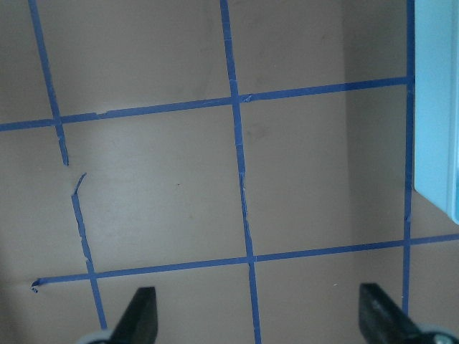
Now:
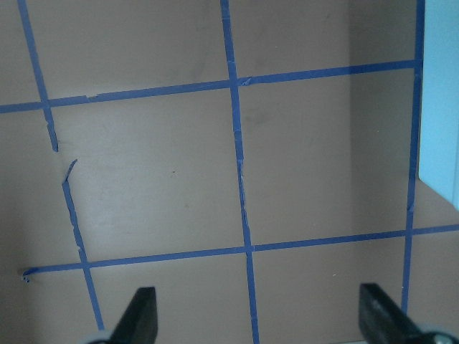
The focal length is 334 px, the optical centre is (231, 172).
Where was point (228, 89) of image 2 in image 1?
[230, 105]
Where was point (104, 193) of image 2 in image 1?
[111, 205]
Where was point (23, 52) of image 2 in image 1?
[37, 72]
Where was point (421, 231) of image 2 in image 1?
[418, 241]
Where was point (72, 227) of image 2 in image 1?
[80, 238]
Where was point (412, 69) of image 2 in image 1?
[405, 86]
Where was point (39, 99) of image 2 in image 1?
[51, 117]
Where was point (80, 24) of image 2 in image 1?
[91, 46]
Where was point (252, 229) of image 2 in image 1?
[254, 240]
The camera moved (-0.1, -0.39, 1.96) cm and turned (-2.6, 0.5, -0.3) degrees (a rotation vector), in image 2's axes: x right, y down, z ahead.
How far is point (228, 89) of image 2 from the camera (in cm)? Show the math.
Match in image 1: (230, 105)
Lens distortion: small
Corrected for the turn = (230, 105) rotated by (2.6, -0.5, 0.3) degrees = (227, 89)
Shift in x = 227 - 228 = -1 px, too small to triangulate
Estimated depth ~ 43.3 cm
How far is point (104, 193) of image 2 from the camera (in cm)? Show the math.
Match in image 1: (111, 205)
Lens distortion: small
Corrected for the turn = (111, 205) rotated by (2.6, -0.5, 0.3) degrees = (108, 189)
Shift in x = 108 - 104 = 4 px, too small to triangulate
Estimated depth ~ 47.2 cm
